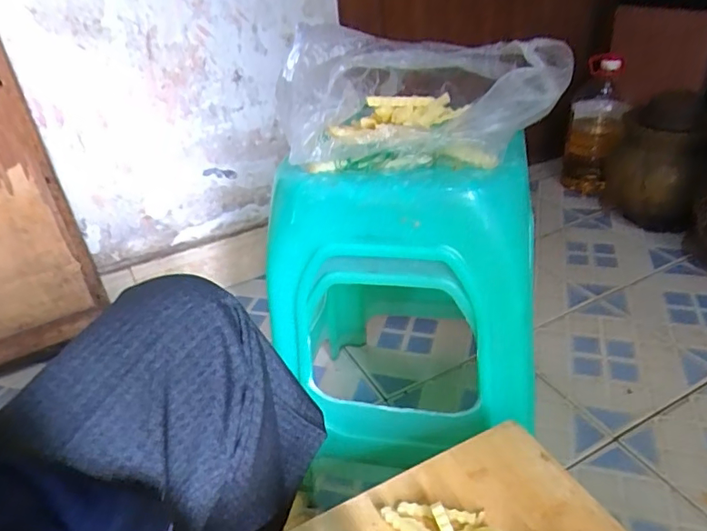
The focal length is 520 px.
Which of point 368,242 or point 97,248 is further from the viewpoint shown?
point 97,248

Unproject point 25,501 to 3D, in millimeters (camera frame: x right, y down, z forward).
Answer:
(-166, 120, 262)

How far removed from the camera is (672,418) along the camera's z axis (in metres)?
0.779

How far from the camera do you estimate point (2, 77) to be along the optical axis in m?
0.808

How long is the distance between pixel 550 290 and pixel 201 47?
2.729 ft

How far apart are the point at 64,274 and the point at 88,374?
751 millimetres

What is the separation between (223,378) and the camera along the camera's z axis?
38.2 cm

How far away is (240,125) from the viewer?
105.0cm

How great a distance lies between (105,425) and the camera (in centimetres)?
33.5

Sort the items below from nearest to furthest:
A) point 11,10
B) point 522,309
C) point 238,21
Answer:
1. point 522,309
2. point 11,10
3. point 238,21

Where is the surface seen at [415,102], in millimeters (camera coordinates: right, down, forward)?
(66, -172, 545)

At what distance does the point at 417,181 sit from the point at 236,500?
1.054ft

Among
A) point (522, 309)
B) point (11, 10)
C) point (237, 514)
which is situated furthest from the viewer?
point (11, 10)

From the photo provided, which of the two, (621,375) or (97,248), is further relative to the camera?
(97,248)

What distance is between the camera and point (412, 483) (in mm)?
464

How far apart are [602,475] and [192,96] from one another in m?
0.937

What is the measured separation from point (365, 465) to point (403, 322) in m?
0.407

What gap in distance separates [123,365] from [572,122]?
1.334m

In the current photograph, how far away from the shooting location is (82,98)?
2.954 feet

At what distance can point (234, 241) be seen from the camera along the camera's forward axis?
114.1cm

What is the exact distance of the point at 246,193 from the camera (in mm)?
1121

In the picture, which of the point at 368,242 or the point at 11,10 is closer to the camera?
the point at 368,242

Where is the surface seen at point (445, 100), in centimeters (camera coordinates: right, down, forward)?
(10.4, -18.6, 58.2)
